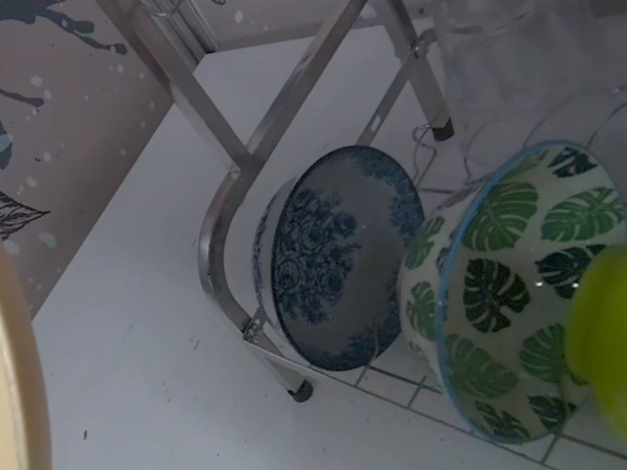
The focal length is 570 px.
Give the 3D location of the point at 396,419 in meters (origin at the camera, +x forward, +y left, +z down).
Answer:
(0.379, -0.049, 0.111)

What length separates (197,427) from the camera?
0.441m

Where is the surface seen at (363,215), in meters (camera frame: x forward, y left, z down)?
(0.365, -0.025, -0.009)

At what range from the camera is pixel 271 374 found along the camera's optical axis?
419 mm

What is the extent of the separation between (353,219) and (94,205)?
1.719 feet

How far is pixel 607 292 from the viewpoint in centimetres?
24.2

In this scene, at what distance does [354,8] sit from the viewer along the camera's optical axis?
1.299 feet

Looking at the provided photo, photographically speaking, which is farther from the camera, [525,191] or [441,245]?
[525,191]

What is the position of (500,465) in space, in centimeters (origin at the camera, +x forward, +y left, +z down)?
(34.1, -9.7, 12.0)

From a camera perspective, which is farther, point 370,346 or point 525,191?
point 370,346

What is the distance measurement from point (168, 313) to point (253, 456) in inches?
7.27

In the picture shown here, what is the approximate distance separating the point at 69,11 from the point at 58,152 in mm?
168

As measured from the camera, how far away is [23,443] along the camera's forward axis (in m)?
0.102

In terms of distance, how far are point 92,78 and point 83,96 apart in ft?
0.086

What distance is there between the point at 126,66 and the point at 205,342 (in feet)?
1.503

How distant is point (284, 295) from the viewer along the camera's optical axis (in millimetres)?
323

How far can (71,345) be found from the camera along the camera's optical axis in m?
0.579

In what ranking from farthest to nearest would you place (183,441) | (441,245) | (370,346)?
(183,441) → (370,346) → (441,245)

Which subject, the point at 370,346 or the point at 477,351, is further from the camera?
the point at 370,346

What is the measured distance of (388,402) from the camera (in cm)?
38.8

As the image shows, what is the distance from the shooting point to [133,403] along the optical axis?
48.7 cm

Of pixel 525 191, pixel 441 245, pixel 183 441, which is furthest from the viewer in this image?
pixel 183 441

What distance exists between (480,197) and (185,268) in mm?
371
